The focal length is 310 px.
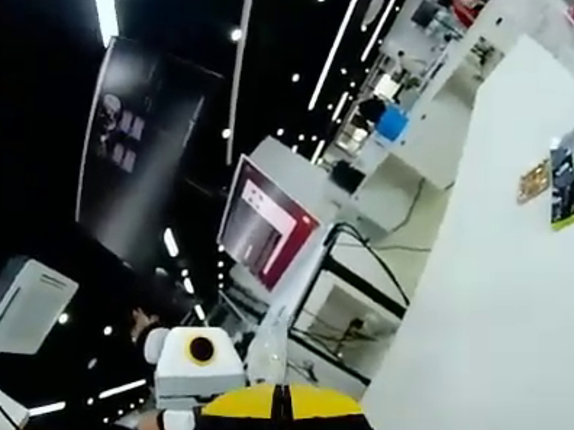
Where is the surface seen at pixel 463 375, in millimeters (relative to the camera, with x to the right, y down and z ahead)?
(192, 166, 256)

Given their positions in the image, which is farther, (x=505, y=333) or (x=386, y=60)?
(x=386, y=60)

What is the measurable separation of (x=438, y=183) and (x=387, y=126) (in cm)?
78.9

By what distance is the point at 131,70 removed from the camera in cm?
59.8

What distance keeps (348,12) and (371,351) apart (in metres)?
5.273

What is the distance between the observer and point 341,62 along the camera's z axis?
5.561 meters

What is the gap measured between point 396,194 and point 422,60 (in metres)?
3.017

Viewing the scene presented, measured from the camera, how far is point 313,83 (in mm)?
5470

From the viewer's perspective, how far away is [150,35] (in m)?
2.046

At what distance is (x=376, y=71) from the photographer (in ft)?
17.561

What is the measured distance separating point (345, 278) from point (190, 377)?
2.018 feet

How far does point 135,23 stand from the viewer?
1.828m

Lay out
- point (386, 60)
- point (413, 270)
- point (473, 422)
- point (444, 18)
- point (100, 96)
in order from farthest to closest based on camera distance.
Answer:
1. point (386, 60)
2. point (444, 18)
3. point (413, 270)
4. point (100, 96)
5. point (473, 422)

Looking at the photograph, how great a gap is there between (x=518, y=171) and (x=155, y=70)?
2.406 ft

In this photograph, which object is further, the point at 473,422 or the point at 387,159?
the point at 387,159

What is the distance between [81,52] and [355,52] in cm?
523.0

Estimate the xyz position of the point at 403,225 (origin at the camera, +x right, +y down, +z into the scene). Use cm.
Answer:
(149.1, 10.5, 373.9)

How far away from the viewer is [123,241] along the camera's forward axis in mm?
819

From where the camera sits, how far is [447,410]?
0.777ft

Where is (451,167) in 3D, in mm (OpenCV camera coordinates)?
(1624, -514, 2722)

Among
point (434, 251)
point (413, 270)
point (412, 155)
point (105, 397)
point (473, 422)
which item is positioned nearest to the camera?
point (473, 422)

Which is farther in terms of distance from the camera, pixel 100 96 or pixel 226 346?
pixel 100 96

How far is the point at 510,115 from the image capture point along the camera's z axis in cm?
53.9
